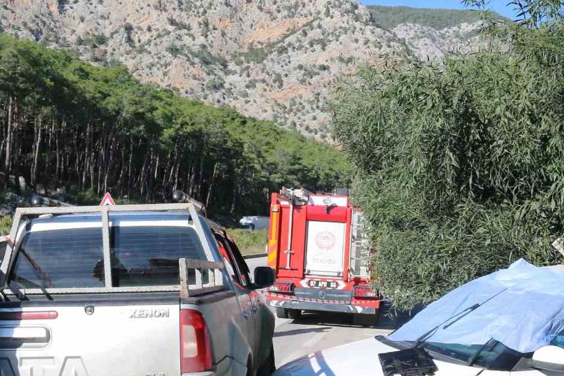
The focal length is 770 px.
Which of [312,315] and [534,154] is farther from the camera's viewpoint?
[312,315]

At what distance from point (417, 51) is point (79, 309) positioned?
10.8m

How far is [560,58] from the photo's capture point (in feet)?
28.3

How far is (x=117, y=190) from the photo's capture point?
6892cm

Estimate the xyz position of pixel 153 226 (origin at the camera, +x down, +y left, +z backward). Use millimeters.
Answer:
(284, 941, -5740)

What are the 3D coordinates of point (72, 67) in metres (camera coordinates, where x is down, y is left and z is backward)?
(-8.65, 15.12, -57.94)

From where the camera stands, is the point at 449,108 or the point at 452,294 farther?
the point at 449,108

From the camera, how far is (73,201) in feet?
189

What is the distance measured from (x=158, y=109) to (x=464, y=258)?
182 feet

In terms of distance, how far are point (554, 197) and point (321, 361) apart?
14.6ft

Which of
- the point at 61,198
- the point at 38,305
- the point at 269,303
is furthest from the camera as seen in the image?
the point at 61,198

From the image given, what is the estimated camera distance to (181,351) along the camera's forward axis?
4087mm

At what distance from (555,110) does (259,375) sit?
4643mm

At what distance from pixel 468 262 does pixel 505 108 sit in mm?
2236

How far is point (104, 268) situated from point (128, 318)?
1.24m

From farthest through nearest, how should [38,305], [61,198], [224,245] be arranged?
[61,198] > [224,245] > [38,305]

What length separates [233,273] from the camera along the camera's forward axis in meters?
7.05

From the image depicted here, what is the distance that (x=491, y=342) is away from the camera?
5233mm

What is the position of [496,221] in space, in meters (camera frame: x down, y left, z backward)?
(0.42, -2.73, -9.58)

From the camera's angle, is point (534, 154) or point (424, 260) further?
point (424, 260)

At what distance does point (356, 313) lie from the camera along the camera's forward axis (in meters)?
15.9

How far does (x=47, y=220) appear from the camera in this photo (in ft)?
18.6

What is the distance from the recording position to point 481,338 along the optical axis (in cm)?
533
